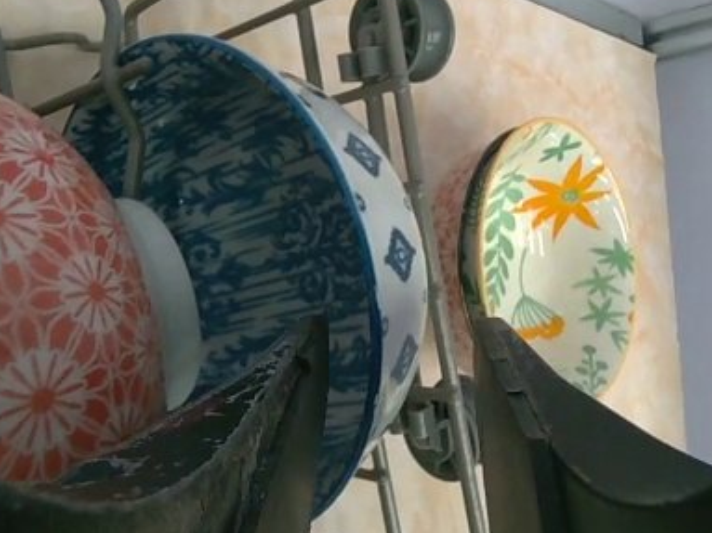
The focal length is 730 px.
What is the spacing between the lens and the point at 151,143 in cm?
20.3

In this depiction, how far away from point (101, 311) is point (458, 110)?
272mm

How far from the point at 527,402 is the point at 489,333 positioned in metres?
0.031

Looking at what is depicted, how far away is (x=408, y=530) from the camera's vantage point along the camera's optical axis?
1.049ft

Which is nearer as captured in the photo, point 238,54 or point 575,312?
point 238,54

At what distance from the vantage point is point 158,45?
0.163m

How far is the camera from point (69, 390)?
108 millimetres

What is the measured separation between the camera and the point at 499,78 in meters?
0.383

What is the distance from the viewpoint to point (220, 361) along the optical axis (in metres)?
0.226

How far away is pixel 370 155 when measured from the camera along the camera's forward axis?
15.3 centimetres

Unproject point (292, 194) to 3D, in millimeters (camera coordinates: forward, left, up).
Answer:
(210, 18, 21)

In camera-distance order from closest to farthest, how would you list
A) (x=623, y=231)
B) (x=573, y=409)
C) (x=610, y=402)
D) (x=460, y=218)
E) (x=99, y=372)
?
(x=573, y=409)
(x=99, y=372)
(x=460, y=218)
(x=623, y=231)
(x=610, y=402)

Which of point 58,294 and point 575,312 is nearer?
point 58,294

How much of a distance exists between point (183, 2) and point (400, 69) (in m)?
0.102

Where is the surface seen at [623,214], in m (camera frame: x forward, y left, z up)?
(0.332, -0.126, 0.024)

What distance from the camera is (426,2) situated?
202 millimetres

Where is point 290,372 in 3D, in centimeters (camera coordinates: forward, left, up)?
(10.7, 0.9, -1.5)

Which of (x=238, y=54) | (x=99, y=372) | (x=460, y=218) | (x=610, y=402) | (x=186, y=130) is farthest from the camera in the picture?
(x=610, y=402)

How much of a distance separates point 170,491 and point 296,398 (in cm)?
4.7

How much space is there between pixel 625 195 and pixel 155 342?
0.417 metres

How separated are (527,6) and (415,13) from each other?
0.236 metres

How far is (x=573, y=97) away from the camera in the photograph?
1.436 feet

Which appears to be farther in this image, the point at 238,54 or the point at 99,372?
the point at 238,54
